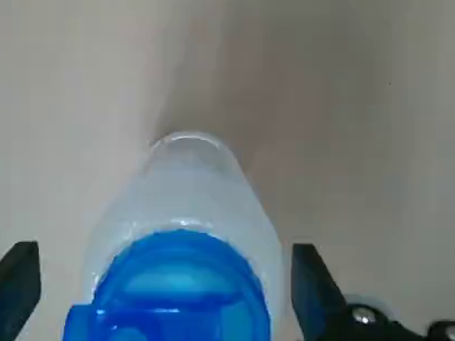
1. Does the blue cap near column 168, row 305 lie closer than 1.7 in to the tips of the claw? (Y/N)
Y
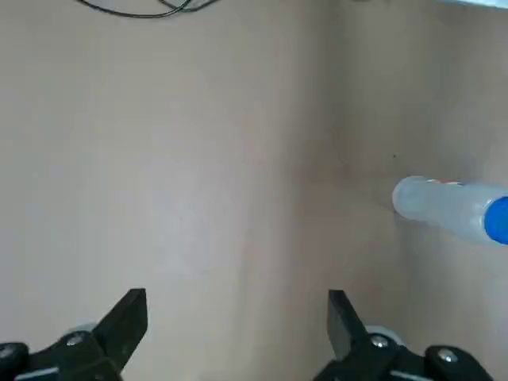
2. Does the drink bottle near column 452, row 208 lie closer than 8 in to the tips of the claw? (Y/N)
N
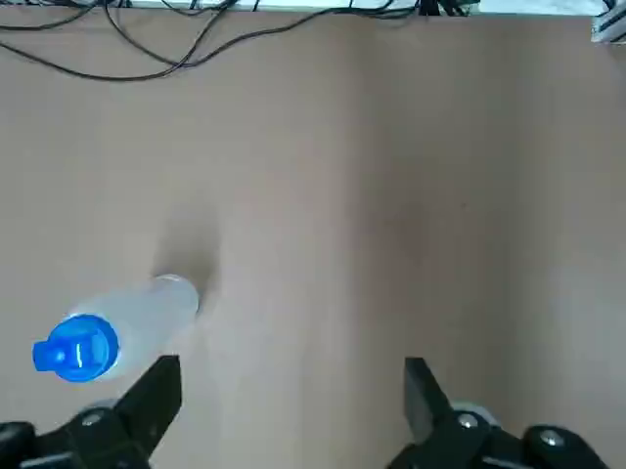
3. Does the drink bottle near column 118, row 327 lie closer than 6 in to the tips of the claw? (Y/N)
N
